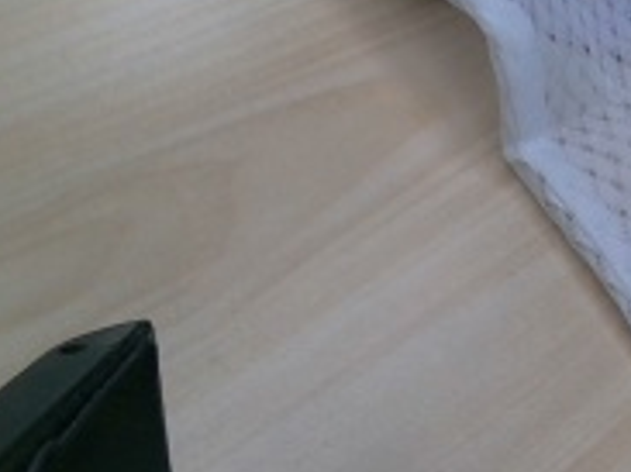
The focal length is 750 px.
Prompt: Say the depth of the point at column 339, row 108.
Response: about 20.6 cm

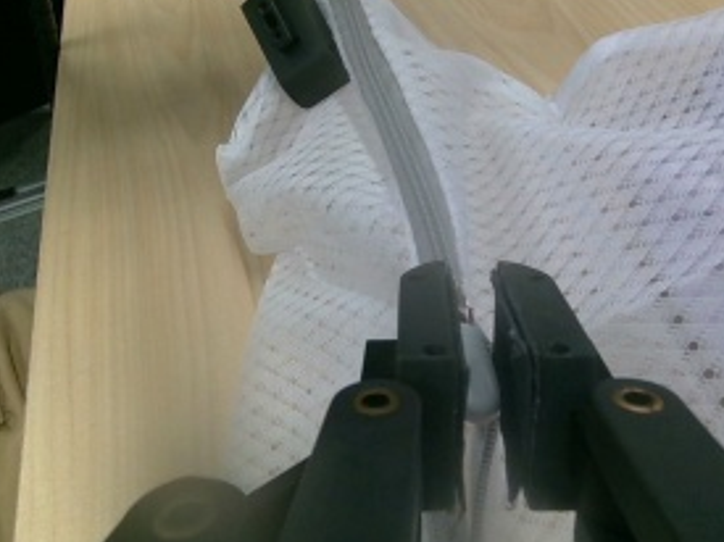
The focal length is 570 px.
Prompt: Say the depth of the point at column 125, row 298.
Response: about 22.4 cm

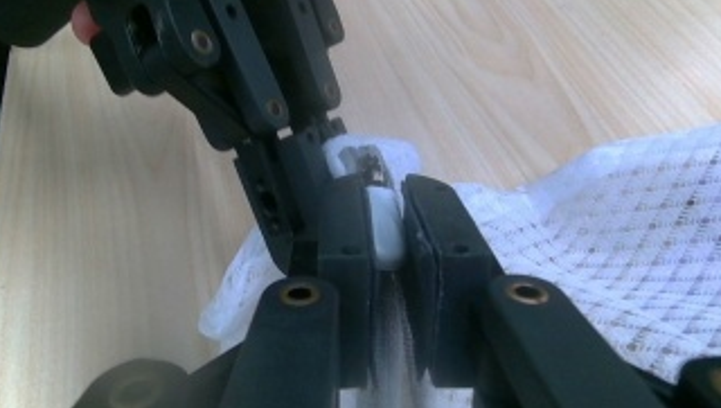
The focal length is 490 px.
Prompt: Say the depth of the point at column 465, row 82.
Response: about 24.0 cm

